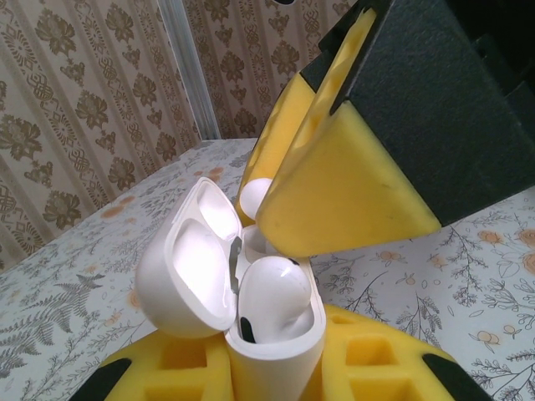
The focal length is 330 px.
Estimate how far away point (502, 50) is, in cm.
8.0
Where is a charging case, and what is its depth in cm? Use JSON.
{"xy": [188, 300], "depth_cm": 5.4}
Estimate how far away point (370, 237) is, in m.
0.07
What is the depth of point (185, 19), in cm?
76.4
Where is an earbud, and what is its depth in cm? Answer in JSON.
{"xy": [276, 290], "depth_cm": 6.3}
